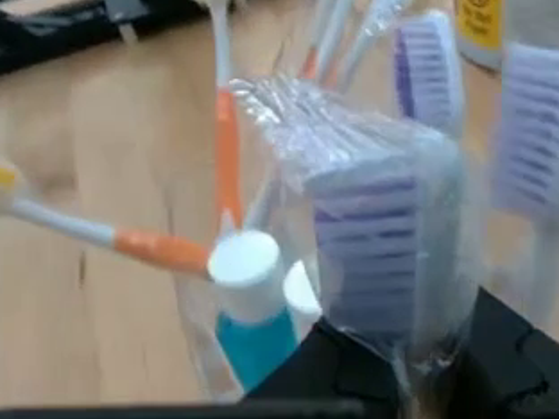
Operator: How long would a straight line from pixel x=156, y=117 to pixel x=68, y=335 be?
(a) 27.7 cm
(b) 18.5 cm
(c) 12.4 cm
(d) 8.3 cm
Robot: b
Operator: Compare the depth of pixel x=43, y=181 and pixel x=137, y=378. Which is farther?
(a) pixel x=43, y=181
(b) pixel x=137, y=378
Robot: a
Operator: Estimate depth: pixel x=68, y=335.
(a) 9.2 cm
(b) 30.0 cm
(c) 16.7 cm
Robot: b
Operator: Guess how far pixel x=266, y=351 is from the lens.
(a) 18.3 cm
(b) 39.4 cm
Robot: a
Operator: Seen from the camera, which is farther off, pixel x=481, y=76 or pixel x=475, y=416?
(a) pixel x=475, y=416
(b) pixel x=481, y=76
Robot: b
